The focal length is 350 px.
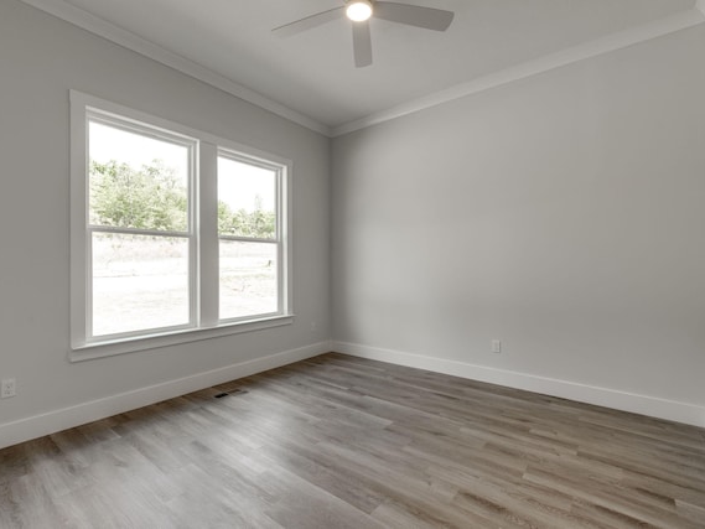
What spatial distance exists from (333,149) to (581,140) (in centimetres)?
290

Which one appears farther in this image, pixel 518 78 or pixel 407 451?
pixel 518 78

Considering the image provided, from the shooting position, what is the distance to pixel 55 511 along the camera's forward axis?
1.66 m

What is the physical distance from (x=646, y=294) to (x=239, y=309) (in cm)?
367

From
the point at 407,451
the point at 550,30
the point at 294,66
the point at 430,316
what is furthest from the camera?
the point at 430,316

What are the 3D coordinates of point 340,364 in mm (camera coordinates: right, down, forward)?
(-147, 1178, 4113)

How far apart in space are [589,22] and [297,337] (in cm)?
406

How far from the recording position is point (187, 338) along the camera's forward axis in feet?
10.6

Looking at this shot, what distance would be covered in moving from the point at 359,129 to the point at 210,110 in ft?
6.09

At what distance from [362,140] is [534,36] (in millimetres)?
2139

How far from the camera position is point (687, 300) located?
259cm

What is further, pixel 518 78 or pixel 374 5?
pixel 518 78

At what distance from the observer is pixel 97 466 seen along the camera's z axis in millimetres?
2029

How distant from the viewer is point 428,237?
3917 millimetres

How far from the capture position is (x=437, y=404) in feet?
9.67

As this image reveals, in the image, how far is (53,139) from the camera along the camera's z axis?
2459 millimetres

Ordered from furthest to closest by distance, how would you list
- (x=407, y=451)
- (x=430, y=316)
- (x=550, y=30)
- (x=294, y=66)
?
(x=430, y=316) > (x=294, y=66) > (x=550, y=30) > (x=407, y=451)

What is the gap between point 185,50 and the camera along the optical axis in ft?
9.93

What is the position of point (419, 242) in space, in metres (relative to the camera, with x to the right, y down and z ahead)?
(0.76, -0.25, 3.98)

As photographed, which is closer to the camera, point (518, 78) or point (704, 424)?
point (704, 424)

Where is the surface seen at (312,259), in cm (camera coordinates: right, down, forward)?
(-52, -7, 460)

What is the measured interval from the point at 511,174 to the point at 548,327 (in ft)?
4.81

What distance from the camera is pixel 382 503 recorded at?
5.64ft
